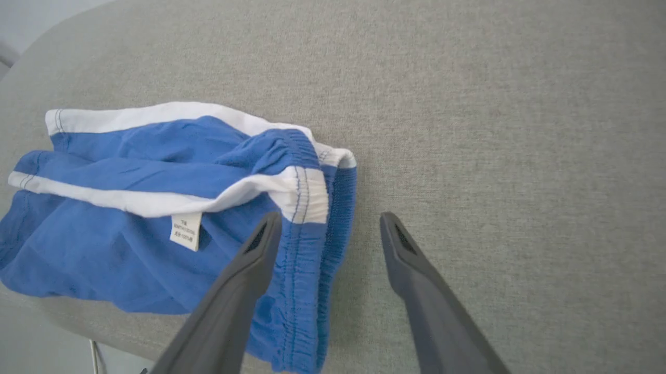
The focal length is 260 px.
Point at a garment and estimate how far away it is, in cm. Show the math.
Pixel: (144, 164)
Edge pixels: (155, 312), (210, 104)
Size in pixels = √((210 − 155)² + (312 − 104)²) = 215 px
True size ≈ 14.8 cm
Depth = focal length × true size ÷ size in pixels = 260 × 14.8 ÷ 215 = 17.9 cm
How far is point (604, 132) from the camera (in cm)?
14.3
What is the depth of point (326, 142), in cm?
17.8
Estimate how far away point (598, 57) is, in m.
0.162
